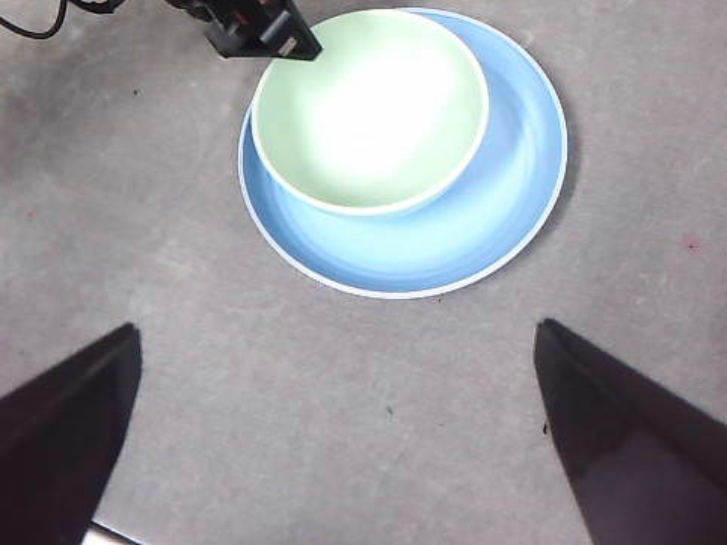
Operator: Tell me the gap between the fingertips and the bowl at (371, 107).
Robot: ~12.8 in
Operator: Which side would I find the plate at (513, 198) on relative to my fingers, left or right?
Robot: right
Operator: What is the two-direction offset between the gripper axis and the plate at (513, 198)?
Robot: right 4.2 in, down 3.4 in
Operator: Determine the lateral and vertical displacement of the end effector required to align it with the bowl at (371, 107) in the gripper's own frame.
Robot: right 0.9 in, down 1.7 in
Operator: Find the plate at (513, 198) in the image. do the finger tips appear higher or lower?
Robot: lower
